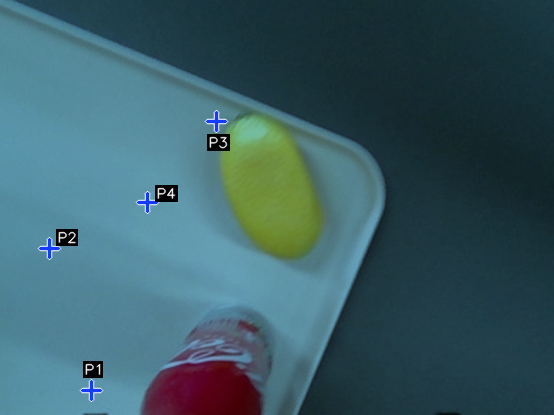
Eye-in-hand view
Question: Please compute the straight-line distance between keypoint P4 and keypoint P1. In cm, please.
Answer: 12.5 cm

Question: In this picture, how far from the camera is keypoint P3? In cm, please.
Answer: 34.0 cm

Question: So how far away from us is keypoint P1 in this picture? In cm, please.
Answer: 34.6 cm

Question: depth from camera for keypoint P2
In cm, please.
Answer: 34.5 cm

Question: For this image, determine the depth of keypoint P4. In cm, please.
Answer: 34.3 cm

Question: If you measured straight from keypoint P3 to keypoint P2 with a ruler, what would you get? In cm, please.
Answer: 13.1 cm

